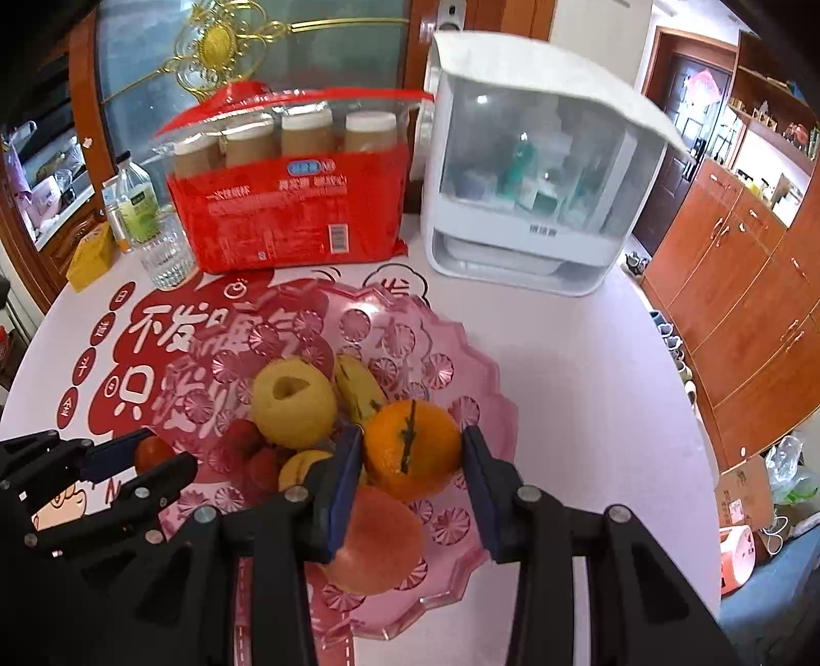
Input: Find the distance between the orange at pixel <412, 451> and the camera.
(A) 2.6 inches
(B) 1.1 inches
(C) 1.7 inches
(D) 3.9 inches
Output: D
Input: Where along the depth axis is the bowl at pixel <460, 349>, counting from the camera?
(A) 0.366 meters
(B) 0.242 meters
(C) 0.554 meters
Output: B
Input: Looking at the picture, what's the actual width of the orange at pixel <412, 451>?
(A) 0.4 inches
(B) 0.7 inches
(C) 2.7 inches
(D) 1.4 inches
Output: D
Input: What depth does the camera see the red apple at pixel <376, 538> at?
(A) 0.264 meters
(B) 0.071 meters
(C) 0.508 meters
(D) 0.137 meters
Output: D
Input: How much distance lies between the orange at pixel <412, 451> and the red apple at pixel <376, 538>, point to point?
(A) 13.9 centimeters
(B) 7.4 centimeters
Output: B
